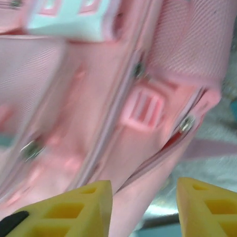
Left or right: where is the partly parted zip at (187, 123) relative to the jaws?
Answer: Right.
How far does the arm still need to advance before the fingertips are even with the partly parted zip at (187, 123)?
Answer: 8 centimetres.
